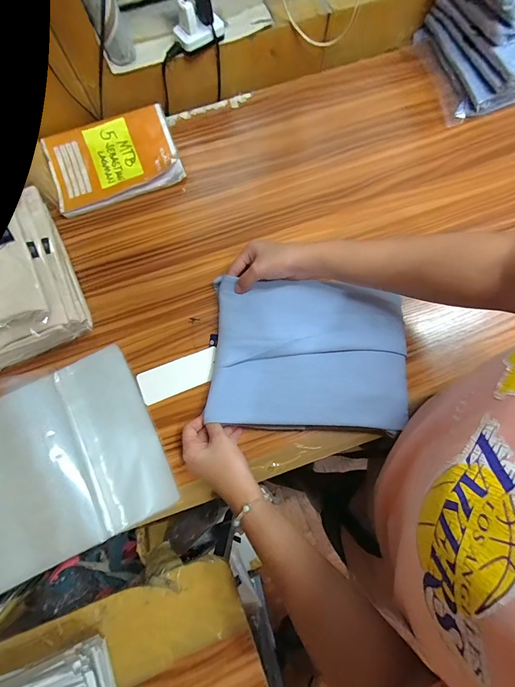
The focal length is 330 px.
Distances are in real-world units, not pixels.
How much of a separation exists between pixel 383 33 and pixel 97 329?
28.31 inches

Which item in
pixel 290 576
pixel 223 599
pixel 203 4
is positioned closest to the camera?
pixel 290 576

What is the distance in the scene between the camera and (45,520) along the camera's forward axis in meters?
0.403

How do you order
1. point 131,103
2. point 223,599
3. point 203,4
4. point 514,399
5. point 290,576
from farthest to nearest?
point 131,103, point 203,4, point 223,599, point 290,576, point 514,399

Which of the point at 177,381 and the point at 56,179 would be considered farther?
the point at 56,179

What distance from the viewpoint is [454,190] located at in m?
0.539

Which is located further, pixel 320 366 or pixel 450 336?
pixel 450 336

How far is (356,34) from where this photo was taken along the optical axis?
0.585 m

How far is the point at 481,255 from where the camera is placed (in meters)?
0.319

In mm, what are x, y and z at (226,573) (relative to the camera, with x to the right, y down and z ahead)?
(-40, 290, 414)

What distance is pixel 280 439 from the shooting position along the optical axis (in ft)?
1.485

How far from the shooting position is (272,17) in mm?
529

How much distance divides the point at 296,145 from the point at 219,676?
0.759 meters

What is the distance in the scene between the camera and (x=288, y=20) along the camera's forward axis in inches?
20.32

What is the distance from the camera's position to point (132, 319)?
486 mm

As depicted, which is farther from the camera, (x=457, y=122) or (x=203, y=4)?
(x=457, y=122)

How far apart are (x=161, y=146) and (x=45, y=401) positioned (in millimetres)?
436

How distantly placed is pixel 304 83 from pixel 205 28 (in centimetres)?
18.2

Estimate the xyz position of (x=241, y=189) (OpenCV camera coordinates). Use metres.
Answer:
(-0.027, -0.252, 0.538)

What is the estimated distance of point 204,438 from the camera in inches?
16.61

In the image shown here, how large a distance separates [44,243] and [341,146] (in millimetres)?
491

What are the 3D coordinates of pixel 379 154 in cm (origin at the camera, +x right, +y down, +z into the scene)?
(20.7, -32.2, 55.8)

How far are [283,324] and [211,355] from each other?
11.4cm
